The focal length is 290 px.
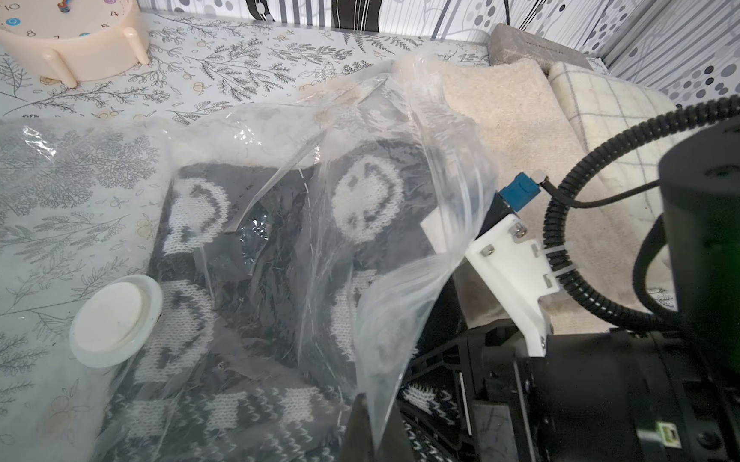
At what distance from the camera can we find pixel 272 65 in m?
0.361

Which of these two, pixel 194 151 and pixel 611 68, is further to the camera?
pixel 611 68

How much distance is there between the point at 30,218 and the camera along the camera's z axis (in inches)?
9.07

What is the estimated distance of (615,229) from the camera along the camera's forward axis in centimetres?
29.9

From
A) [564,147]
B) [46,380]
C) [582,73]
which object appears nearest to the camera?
[46,380]

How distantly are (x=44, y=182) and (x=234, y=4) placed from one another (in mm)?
307

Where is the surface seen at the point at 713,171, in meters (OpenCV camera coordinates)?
(0.094, -0.015, 0.080)

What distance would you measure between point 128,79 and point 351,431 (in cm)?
39.3

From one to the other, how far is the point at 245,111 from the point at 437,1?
0.343m

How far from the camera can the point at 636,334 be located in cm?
12.8

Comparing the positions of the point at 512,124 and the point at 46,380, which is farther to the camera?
the point at 512,124

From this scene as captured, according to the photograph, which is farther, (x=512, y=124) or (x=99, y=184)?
(x=512, y=124)

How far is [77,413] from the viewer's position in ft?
0.610

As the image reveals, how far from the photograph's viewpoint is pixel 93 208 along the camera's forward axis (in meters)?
0.244

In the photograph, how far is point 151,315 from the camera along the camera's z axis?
8.06 inches

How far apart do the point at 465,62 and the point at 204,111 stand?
0.370 meters

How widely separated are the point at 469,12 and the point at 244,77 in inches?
14.51

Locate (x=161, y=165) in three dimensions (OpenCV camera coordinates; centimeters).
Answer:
(-19.5, -5.7, 27.3)

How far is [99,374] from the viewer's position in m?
0.197

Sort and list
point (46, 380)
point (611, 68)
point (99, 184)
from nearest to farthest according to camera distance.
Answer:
point (46, 380)
point (99, 184)
point (611, 68)

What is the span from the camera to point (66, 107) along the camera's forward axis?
0.278 metres

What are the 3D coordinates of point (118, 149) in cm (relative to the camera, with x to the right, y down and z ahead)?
(-23.4, -7.0, 27.1)

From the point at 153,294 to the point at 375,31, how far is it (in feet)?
1.488
